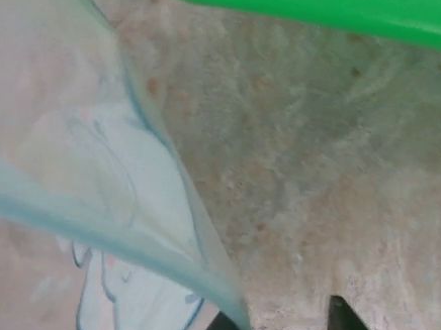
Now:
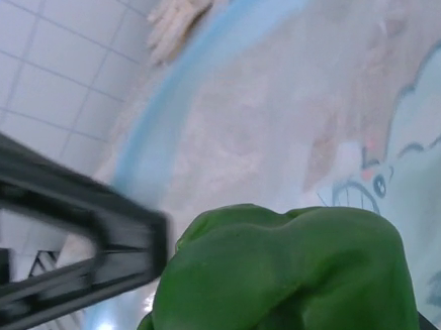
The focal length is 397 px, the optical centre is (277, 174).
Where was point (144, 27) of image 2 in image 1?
out of view
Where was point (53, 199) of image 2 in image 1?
moved
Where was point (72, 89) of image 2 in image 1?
out of view
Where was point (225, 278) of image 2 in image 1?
moved
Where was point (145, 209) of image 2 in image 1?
moved
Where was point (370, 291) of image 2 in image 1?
moved
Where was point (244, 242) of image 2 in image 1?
moved
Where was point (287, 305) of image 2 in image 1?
moved
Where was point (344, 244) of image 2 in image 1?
moved
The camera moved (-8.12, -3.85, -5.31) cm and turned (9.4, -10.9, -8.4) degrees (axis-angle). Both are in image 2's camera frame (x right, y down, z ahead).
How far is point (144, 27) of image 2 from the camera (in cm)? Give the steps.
In image 1: out of view, so can't triangulate
Depth ≈ 62.3 cm
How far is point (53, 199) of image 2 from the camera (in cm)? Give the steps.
In image 1: it moved, so can't triangulate
Depth ≈ 8.4 cm
